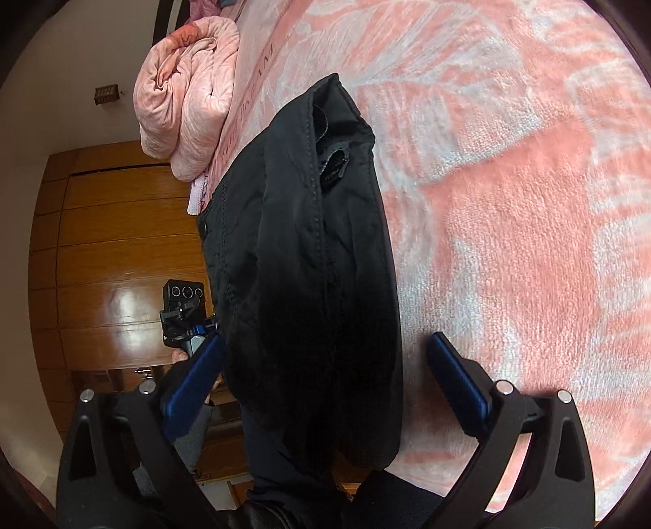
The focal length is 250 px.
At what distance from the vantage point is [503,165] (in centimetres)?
8.0

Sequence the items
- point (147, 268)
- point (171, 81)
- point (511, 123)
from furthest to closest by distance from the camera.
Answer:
point (147, 268) > point (171, 81) > point (511, 123)

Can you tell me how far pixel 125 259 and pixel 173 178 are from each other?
954 millimetres

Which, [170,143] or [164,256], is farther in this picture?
[164,256]

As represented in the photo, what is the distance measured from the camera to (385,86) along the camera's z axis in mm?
127

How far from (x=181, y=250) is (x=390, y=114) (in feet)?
7.86

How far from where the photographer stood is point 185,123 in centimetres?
65.4

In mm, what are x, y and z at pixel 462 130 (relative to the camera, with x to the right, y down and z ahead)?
(64, -65, 93)

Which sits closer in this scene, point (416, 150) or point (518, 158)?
point (518, 158)

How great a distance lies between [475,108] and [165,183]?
8.926 ft

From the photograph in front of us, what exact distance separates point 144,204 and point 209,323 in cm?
228.7

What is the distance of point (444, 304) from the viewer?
0.11m

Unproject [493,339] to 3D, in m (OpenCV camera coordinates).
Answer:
(0.073, 0.032, 0.088)

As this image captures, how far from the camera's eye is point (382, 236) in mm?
123

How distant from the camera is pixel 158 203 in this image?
2001 mm

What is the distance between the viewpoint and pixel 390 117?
0.13m

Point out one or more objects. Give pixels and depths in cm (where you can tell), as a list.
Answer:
- pants (309, 265)
- rolled pink quilt (187, 81): 56.7 cm

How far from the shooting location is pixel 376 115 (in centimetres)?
13.9
